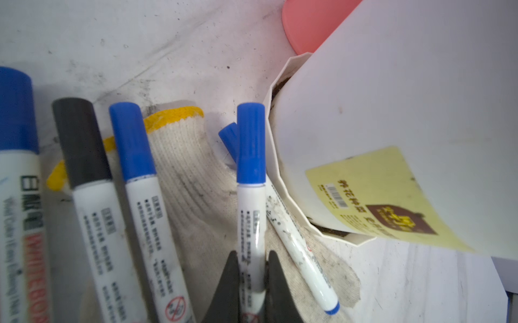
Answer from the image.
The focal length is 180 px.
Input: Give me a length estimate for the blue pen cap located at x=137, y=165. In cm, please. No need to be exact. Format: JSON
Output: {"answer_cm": 3}
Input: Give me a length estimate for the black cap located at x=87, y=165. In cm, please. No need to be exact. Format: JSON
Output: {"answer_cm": 3}
